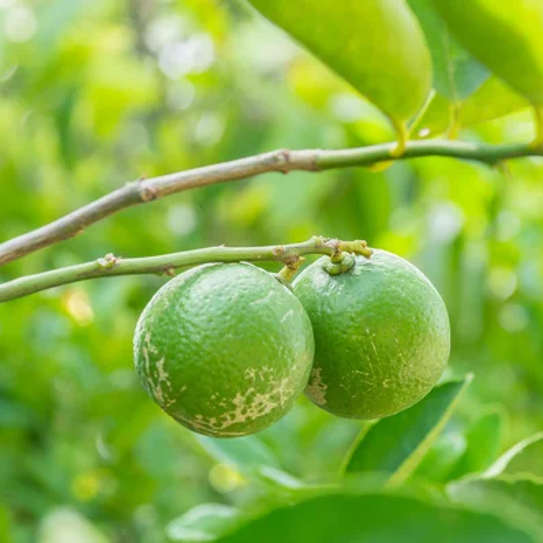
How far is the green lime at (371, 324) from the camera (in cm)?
43.1
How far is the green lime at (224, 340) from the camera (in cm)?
41.4
